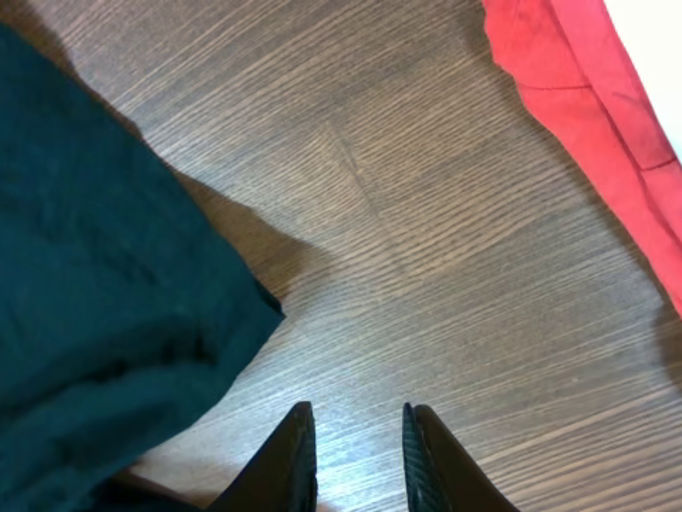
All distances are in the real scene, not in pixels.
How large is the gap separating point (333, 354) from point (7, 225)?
0.218 metres

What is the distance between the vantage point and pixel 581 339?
249 mm

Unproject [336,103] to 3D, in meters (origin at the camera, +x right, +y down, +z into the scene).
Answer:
(-0.002, -0.080, 0.241)

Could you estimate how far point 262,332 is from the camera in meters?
0.280

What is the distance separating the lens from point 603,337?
246 millimetres

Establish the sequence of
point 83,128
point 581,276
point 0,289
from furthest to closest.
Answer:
point 0,289 → point 83,128 → point 581,276

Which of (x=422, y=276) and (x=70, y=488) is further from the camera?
(x=70, y=488)

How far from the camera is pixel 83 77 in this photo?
263 mm

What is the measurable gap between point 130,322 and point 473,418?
222 mm

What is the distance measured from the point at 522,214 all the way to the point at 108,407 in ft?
0.955

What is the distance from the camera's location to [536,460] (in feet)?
0.899

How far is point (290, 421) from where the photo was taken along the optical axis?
3.23 inches

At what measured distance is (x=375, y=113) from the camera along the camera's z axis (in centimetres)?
23.8

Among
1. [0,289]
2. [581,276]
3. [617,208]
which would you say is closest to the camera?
[617,208]

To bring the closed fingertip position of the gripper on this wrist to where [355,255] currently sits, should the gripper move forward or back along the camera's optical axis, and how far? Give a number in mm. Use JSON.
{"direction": "forward", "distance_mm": 166}

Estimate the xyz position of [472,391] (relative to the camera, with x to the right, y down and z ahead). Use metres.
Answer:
(0.079, 0.081, 0.270)

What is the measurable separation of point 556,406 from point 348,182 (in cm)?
17.7

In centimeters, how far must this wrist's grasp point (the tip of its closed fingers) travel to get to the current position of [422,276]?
16.8

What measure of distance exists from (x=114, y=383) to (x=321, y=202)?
18.7cm

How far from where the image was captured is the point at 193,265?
0.280m

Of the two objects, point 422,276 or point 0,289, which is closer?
point 422,276

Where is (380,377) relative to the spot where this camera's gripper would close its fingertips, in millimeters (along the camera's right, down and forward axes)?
(18, 39, 184)

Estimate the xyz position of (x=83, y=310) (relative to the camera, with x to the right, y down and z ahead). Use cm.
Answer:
(-16.4, 3.5, 30.4)

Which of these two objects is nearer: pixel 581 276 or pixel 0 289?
pixel 581 276

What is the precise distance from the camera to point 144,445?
1.025 ft

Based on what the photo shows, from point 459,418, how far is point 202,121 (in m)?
0.228

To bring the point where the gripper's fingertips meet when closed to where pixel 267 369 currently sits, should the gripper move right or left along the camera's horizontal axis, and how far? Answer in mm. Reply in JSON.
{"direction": "left", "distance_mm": 51}
